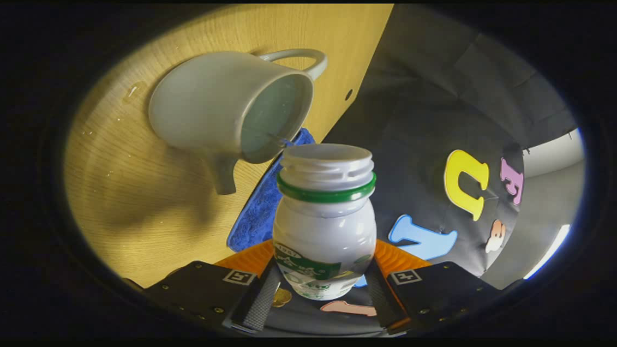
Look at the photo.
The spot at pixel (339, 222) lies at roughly 0.08 m from the camera.
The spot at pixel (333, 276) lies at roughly 0.08 m from the camera.
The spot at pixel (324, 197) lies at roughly 0.07 m from the camera.
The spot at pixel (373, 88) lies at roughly 0.49 m from the camera.
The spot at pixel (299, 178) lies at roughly 0.07 m from the camera.
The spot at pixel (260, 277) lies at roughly 0.07 m from the camera.
